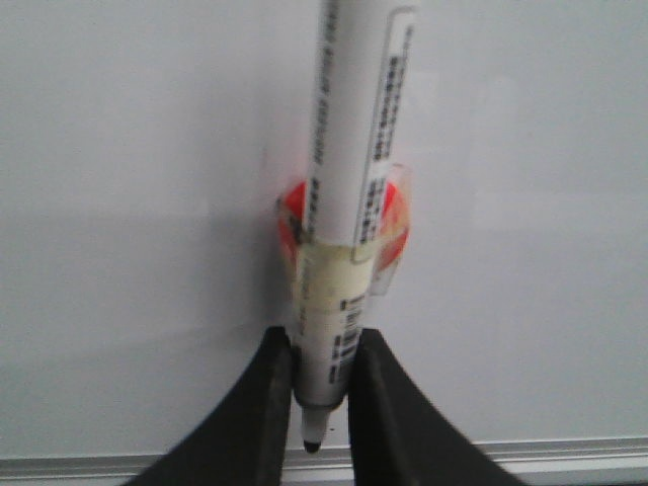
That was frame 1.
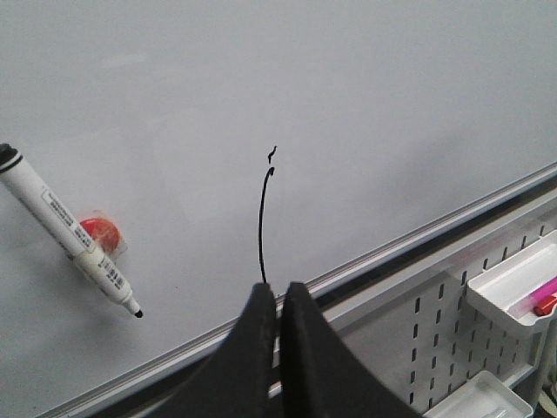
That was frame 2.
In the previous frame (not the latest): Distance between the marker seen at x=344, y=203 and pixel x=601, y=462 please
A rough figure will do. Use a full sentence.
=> A string stretched from the marker seen at x=344, y=203 to pixel x=601, y=462 would measure 158 mm.
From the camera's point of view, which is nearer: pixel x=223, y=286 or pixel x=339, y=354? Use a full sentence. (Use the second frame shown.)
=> In the depth comparison of pixel x=223, y=286 and pixel x=339, y=354, the closer one is pixel x=339, y=354.
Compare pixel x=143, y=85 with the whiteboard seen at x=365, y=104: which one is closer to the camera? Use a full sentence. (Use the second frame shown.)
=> Checking pixel x=143, y=85 against the whiteboard seen at x=365, y=104, the one with less depth is pixel x=143, y=85.
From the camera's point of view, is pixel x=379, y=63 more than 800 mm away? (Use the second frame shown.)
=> no
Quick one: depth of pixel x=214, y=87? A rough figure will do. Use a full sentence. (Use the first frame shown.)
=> Measured from the camera, pixel x=214, y=87 is 106 mm away.
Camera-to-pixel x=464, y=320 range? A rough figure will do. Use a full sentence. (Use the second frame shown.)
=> The distance between the lens and pixel x=464, y=320 is 579 mm.
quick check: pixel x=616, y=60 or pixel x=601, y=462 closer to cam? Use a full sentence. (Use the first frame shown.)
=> Comparing pixel x=616, y=60 and pixel x=601, y=462, the smaller distance from the camera belongs to pixel x=616, y=60.
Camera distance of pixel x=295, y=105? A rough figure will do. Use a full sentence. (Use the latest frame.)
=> Looking through the camera, pixel x=295, y=105 is about 308 mm away.
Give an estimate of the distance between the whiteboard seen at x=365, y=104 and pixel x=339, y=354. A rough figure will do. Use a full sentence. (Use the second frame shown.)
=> A string stretched from the whiteboard seen at x=365, y=104 to pixel x=339, y=354 would measure 287 mm.
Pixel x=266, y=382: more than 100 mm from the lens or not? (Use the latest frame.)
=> no
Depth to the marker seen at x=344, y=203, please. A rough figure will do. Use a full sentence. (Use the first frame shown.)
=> The image puts the marker seen at x=344, y=203 at a depth of 86 mm.
